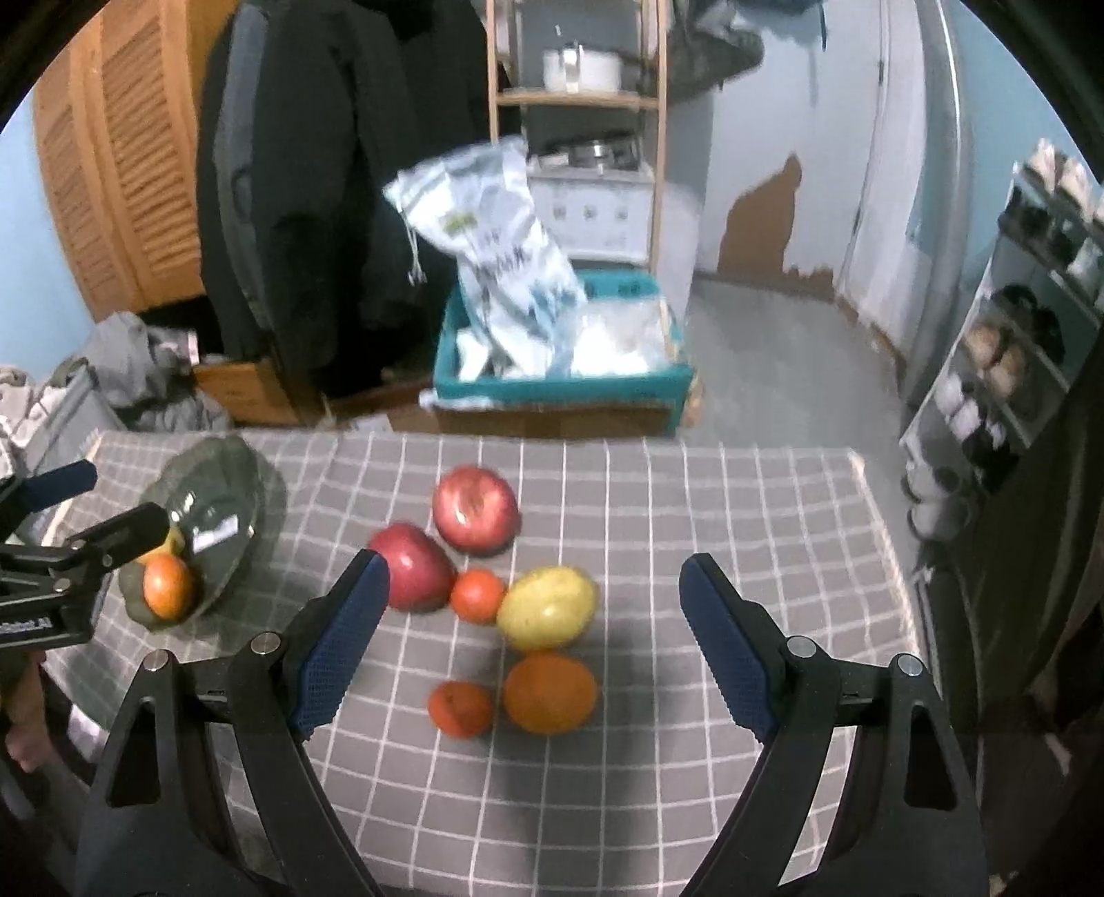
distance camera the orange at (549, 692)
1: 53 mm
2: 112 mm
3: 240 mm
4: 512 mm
3
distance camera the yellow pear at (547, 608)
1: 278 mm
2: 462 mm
1
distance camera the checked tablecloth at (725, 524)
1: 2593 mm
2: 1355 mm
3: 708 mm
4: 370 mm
4
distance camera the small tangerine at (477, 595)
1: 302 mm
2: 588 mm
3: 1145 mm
1
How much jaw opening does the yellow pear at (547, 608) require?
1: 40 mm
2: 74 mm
2
